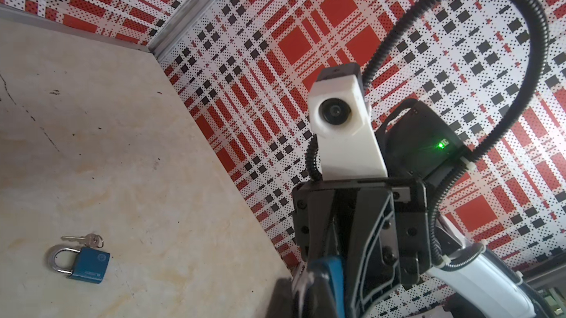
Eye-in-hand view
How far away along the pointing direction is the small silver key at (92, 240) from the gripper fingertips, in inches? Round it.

8 inches

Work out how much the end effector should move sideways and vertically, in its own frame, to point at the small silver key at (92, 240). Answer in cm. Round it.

left: 29 centimeters and down: 18 centimeters

